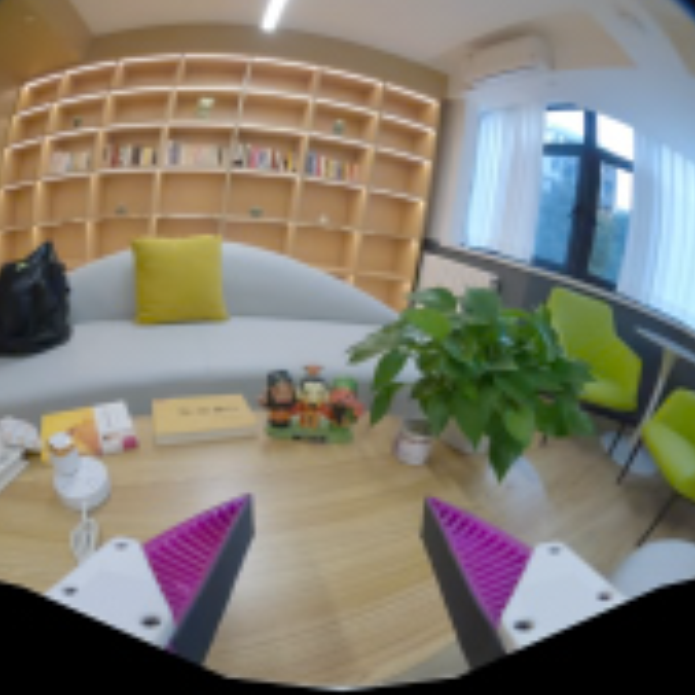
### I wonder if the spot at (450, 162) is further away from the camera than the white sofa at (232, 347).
yep

